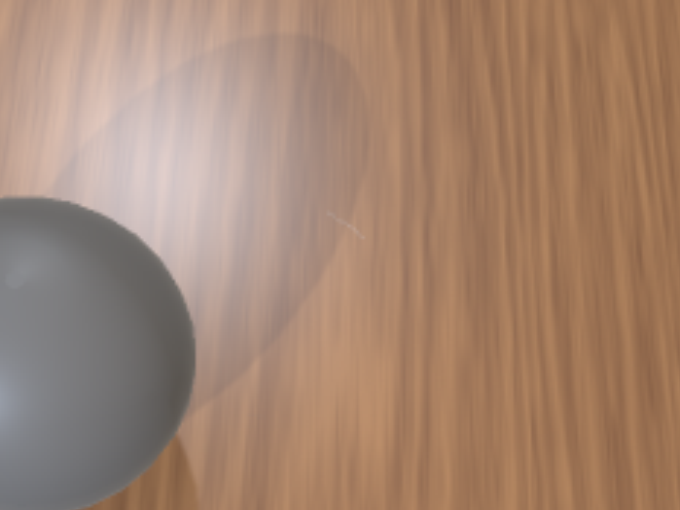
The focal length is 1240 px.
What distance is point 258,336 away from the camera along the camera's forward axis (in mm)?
267

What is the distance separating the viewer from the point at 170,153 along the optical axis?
11.30 inches

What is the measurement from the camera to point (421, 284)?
278 mm

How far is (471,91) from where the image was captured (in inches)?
12.08

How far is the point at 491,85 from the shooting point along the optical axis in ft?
1.01

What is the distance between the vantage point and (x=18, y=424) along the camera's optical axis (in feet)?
0.66

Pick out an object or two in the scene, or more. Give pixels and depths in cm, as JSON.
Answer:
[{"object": "ball", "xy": [24, 357], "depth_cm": 20.0}]

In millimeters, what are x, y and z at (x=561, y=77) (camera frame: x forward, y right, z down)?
(313, 56, -45)

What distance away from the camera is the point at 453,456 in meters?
0.26

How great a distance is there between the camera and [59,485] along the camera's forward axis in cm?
20.9
